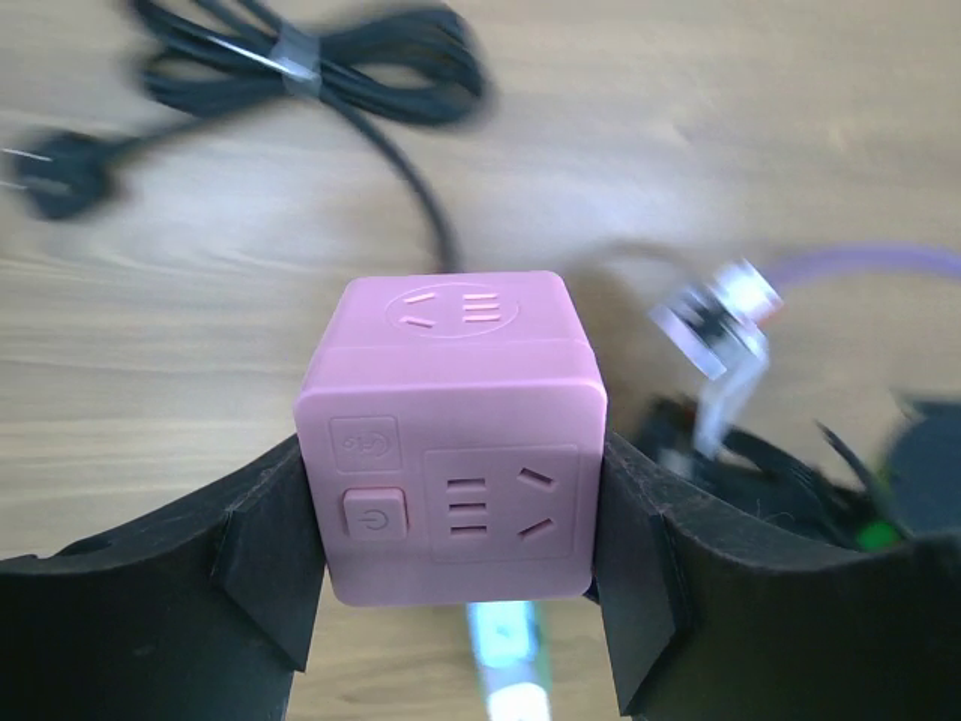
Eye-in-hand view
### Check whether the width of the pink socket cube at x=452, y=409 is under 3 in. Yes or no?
yes

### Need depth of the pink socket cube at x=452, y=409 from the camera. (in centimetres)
about 10.7 cm

